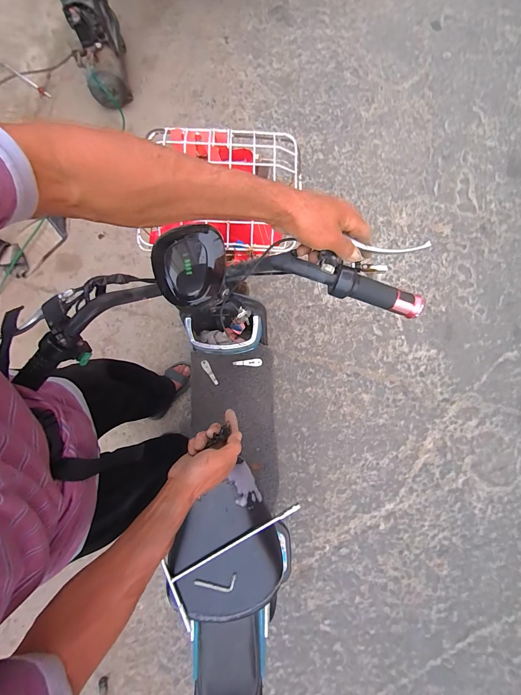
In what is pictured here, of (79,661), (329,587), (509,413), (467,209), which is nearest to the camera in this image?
(79,661)

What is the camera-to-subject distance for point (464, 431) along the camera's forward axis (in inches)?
51.47

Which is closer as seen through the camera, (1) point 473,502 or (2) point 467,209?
(1) point 473,502

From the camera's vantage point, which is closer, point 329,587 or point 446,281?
point 329,587

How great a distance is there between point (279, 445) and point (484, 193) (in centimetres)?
157.1

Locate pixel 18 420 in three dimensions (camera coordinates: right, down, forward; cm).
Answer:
(-26.3, 8.0, 33.4)

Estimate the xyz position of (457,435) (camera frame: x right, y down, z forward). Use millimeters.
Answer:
(833, 373, 1303)

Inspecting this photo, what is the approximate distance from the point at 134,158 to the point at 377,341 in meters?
1.26

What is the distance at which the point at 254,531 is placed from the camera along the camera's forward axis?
0.61 metres

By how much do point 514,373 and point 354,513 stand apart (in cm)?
93.6

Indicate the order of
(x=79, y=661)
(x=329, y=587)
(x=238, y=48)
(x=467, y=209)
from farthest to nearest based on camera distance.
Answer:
(x=238, y=48)
(x=467, y=209)
(x=329, y=587)
(x=79, y=661)

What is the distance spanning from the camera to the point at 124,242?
1.53 meters

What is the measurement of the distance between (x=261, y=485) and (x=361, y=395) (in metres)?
0.61

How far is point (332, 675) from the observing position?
3.796 feet

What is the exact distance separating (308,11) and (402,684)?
3195mm

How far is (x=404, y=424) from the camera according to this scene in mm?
1304

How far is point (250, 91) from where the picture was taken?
5.440 feet

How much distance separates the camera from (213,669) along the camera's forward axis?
0.70 m

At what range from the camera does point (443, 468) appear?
1.28m

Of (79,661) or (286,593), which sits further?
(286,593)

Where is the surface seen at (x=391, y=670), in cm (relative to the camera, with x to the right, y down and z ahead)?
(48.9, 120.8, 115.0)

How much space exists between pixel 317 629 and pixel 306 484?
0.53m

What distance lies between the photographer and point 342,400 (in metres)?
1.33
